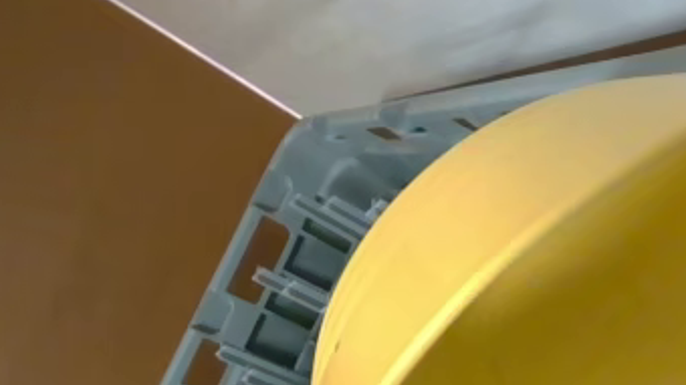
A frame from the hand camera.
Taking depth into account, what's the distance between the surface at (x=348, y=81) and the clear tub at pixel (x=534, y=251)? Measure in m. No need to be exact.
No clear tub in view.
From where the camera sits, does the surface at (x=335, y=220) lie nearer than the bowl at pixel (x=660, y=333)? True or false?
False.
